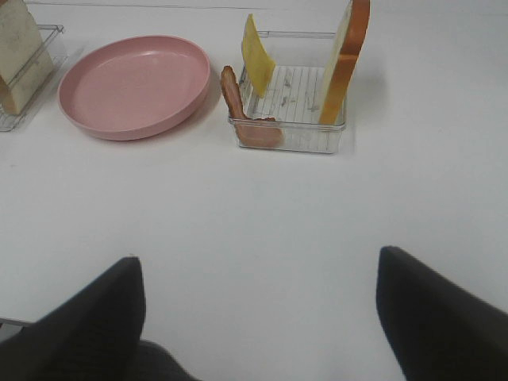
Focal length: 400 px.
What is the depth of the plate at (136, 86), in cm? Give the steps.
Real size ≈ 19.9 cm
Edge pixels: (59, 103), (210, 73)
Apparent size = √((210 - 59)² + (103 - 73)²) = 154 px
Depth = focal length × real size / apparent size = 400 × 19.9 / 154 = 51.7 cm
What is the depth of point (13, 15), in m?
0.514
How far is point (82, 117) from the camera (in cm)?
52.3
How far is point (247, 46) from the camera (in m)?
0.512
